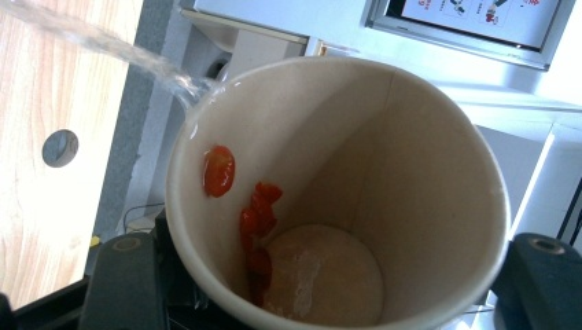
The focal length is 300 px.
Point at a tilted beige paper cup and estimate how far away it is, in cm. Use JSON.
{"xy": [335, 193], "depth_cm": 16.2}
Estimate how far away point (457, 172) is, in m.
0.09
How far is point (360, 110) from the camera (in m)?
0.12
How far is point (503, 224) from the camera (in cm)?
6.6
